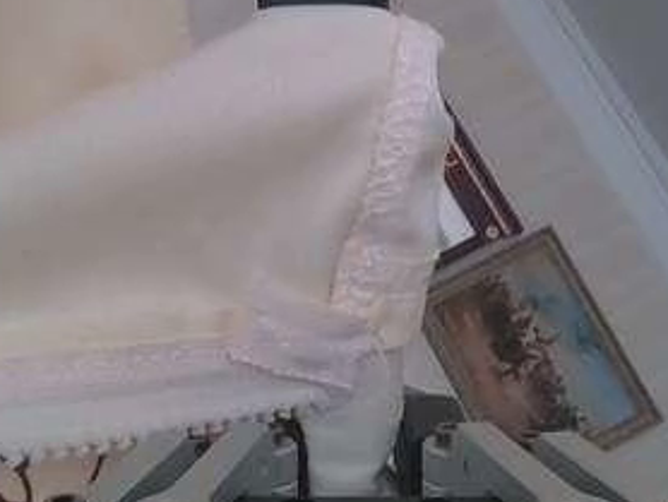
the depth at the surface at (645,58) (cm)? Round it.
Answer: Approximately 334 cm
What's the spatial distance between the surface at (493,303) and the surface at (652,404) (cm)? Round it.
Answer: Approximately 67 cm
what's the real distance the surface at (585,361) to the surface at (568,162)
In cm, please. Round it.
Answer: Approximately 76 cm
Find the depth of the surface at (652,404). In cm, please. Round it.
Answer: Approximately 350 cm
Camera-to-surface at (585,361) range (cm)? Round it.
Answer: Approximately 352 cm
What distance is the surface at (654,395) from the camera at (cm)? Round it.
Answer: Approximately 351 cm
Using depth, how far is the surface at (498,82) from the surface at (654,395) (cm)? Round it.
Answer: Approximately 132 cm
The surface at (498,82) — depth (cm)? Round it.
Answer: Approximately 372 cm
